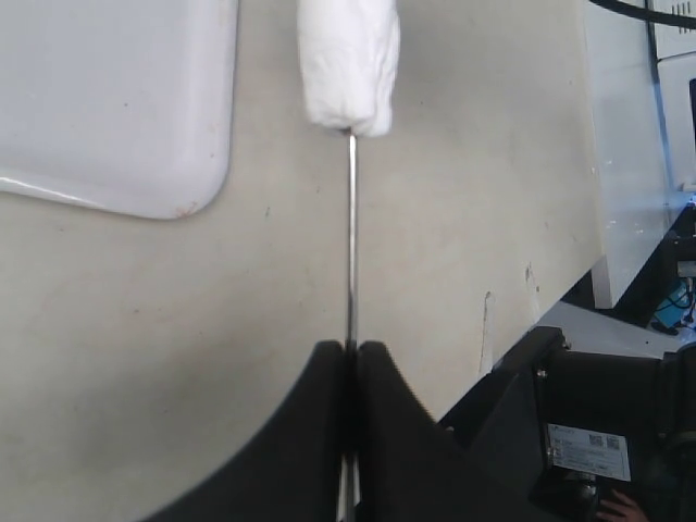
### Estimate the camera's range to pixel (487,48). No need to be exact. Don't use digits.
Forty-nine centimetres.

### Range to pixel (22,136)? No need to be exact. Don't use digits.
Seventeen centimetres.

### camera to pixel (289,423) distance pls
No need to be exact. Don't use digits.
Eight centimetres.

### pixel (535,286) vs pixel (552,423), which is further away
Pixel (535,286).

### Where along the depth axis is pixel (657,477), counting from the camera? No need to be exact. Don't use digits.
Forty-two centimetres.

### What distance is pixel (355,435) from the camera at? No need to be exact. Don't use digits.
Ten centimetres.

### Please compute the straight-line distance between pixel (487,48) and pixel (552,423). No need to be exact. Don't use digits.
Thirty-four centimetres.

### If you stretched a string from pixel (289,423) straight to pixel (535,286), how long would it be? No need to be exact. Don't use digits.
Fifty-one centimetres.

